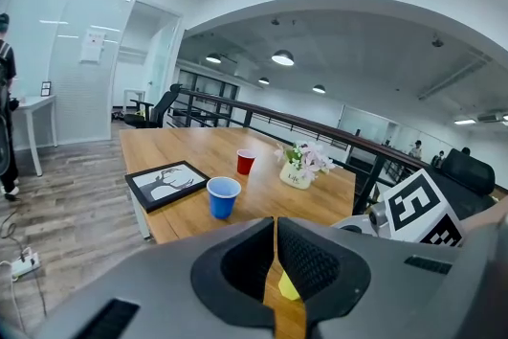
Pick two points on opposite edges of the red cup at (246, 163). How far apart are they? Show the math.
Actual size ≈ 9.5 cm
Endpoints: (246, 149), (246, 174)
Size in pixels = 174 − 149 = 25 px
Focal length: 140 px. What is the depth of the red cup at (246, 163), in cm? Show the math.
Depth = focal length × actual size ÷ size in pixels = 140 × 9.5 ÷ 25 = 53.2 cm
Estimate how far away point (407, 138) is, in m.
4.39
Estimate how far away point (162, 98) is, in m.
2.15
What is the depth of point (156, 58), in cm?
241.1
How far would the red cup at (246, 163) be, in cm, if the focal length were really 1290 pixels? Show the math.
Depth = focal length × actual size ÷ size in pixels = 1290 × 9.5 ÷ 25 = 490.2 cm
